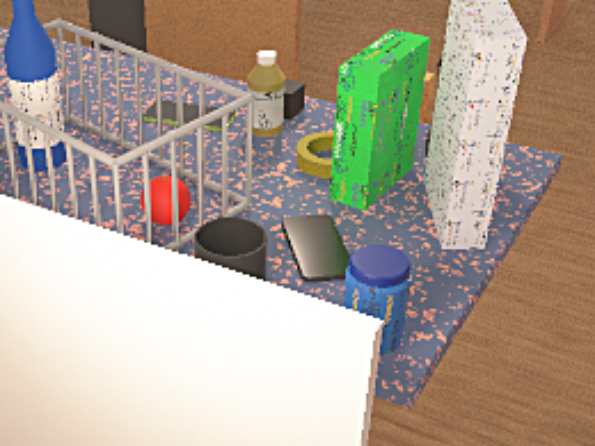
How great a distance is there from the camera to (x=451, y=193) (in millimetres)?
1288

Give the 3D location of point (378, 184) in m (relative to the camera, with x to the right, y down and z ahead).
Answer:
(0.116, -0.055, 1.425)

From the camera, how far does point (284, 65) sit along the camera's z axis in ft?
9.627

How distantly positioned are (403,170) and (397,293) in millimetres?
440

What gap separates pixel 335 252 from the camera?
4.280ft

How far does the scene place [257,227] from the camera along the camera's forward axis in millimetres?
1227

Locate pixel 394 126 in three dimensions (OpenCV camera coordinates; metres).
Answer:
(0.136, -0.134, 1.406)

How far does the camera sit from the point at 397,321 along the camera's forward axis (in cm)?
111.4

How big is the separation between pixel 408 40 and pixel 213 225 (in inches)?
15.87

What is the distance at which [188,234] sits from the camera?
1319 millimetres

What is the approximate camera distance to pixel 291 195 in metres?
1.443

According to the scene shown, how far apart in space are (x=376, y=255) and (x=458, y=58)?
12.38 inches

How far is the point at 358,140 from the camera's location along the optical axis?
1363 millimetres

